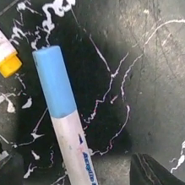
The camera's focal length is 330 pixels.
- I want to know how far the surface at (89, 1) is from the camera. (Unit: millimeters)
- Its depth is about 146 mm.
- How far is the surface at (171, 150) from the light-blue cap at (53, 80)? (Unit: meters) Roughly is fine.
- About 0.07 m.
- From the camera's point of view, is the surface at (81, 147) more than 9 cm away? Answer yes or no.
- yes
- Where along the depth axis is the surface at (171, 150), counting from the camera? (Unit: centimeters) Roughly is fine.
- 16 cm, roughly.
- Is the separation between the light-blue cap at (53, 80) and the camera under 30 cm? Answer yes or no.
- yes
